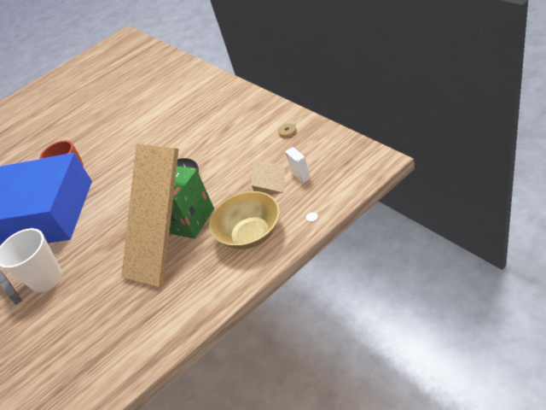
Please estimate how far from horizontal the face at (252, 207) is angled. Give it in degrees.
51°
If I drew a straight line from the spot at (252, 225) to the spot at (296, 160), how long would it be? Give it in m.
0.145 metres
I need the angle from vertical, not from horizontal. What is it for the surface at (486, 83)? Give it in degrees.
0°
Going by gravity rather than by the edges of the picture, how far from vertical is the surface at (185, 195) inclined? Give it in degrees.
0°
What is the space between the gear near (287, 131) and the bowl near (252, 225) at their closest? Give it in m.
0.196 metres
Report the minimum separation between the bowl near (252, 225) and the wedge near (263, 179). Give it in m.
0.030 metres
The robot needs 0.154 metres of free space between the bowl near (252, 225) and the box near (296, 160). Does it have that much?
no
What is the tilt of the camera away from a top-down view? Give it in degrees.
46°
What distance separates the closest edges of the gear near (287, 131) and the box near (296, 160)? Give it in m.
0.099 metres
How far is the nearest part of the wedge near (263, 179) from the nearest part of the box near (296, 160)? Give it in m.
0.014 metres
